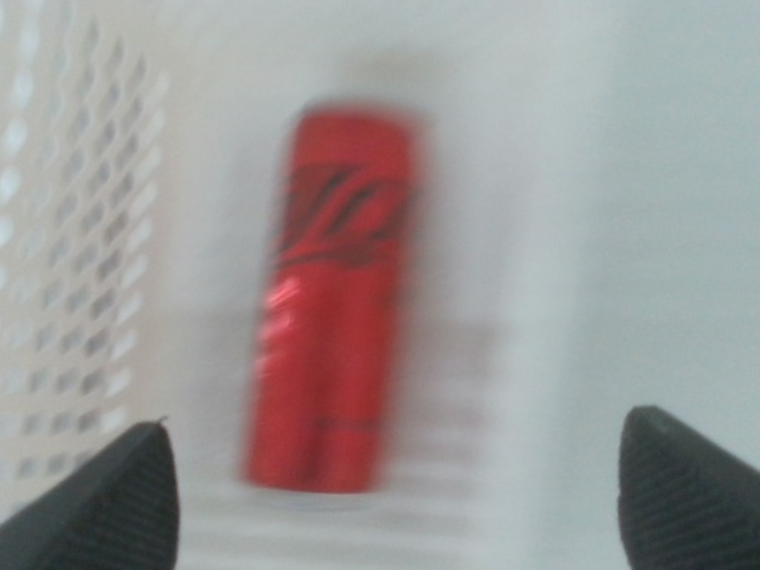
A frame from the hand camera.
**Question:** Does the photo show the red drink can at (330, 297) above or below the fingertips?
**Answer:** above

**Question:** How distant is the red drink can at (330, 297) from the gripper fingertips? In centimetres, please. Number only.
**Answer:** 13.9

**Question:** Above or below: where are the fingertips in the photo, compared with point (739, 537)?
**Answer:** above

